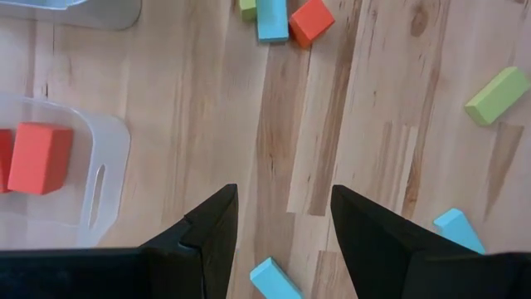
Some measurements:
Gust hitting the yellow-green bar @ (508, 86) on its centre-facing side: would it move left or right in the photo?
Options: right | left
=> right
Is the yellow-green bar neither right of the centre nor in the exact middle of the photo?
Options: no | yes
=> no
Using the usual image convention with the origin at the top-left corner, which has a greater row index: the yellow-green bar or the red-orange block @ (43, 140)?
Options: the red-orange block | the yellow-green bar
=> the red-orange block
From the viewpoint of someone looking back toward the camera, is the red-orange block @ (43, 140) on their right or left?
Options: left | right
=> right
